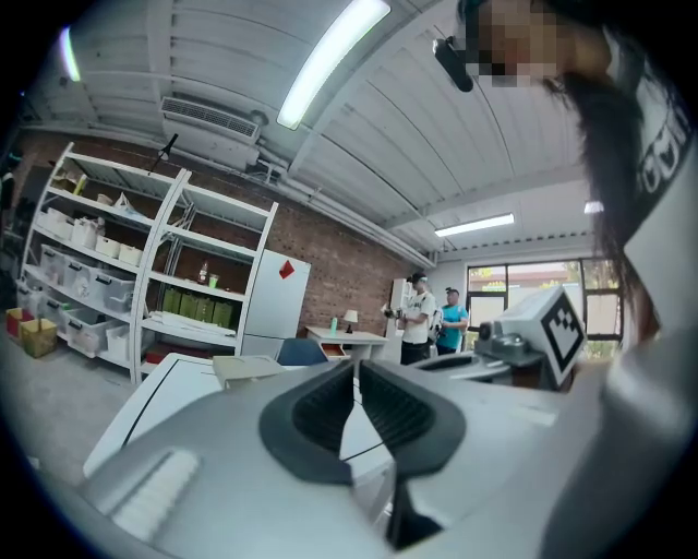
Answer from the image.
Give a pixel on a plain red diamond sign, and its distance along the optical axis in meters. (285, 270), 1.61 metres
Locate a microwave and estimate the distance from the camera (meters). No microwave visible.
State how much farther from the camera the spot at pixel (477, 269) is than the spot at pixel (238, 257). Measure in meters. Roughly 1.68 metres.
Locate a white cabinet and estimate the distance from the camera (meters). (272, 312), 1.52 metres
